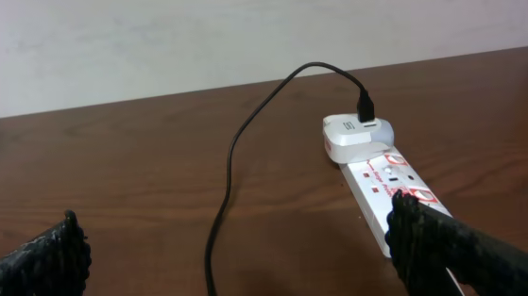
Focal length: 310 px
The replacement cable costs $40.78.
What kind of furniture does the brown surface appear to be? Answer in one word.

Table

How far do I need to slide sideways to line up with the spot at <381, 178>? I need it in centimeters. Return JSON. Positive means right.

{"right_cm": 15.2}

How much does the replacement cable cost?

The replacement cable costs $40.78.

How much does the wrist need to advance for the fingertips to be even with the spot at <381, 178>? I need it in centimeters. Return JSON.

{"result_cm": 18.3}

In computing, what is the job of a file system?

A file system organizes how data is stored and retrieved on a storage device.

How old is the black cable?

I can't tell the cable's age from the photo.

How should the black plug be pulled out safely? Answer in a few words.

Grip the plug, not the cable.

